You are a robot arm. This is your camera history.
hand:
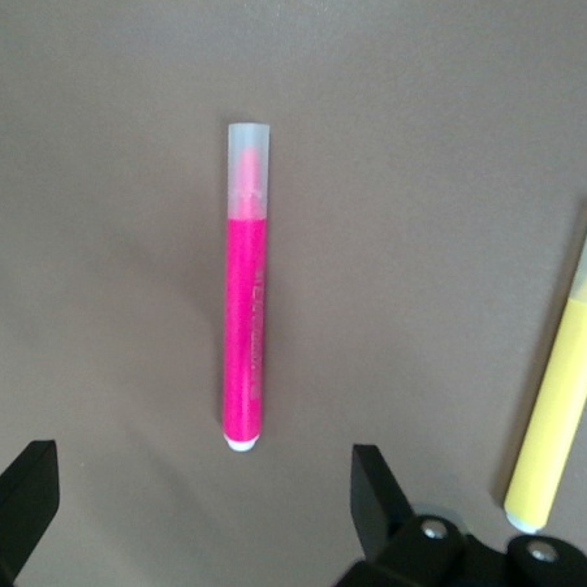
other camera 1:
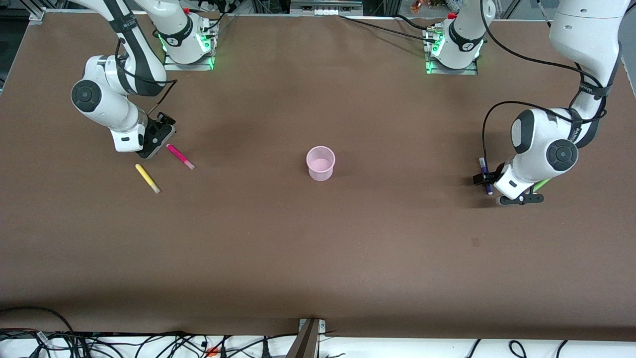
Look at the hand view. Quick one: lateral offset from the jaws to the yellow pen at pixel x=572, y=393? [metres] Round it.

0.14 metres right.

